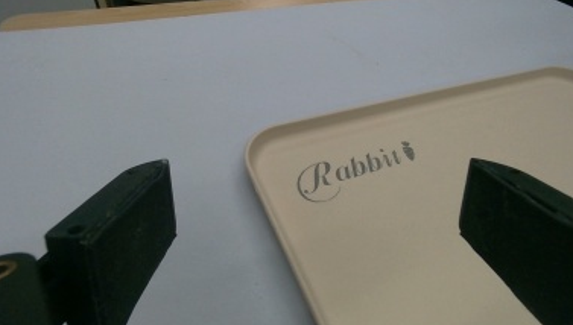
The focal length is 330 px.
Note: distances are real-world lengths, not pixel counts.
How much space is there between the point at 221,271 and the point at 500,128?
0.853 ft

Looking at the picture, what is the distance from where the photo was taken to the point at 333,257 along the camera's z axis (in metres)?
0.19

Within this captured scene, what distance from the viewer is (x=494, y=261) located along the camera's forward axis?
8.6 centimetres

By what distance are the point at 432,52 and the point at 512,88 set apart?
92 mm

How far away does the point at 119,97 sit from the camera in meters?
0.27

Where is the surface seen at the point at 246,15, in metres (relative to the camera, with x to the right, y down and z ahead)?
(-0.049, -0.181, 0.402)

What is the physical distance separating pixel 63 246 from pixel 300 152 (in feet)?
0.64

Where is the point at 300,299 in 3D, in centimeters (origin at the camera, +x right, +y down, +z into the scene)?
(0.7, 7.2, 17.3)

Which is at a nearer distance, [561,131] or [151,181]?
[151,181]

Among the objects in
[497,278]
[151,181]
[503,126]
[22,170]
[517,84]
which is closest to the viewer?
[151,181]

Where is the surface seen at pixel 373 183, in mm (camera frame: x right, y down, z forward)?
(60, 14, 230)

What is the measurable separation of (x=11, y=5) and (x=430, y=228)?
1.38m

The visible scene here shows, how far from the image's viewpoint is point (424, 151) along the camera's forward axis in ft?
0.84

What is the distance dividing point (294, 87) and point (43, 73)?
8.90 inches

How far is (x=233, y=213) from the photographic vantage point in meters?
0.21

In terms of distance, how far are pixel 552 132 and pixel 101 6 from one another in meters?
1.39

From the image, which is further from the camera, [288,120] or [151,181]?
[288,120]

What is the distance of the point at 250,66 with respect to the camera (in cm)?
32.5

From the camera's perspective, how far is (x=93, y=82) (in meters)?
0.29

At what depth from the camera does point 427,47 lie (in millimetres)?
382

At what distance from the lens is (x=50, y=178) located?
212mm

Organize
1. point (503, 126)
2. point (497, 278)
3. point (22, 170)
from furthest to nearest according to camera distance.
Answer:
1. point (503, 126)
2. point (22, 170)
3. point (497, 278)

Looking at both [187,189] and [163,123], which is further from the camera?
[163,123]
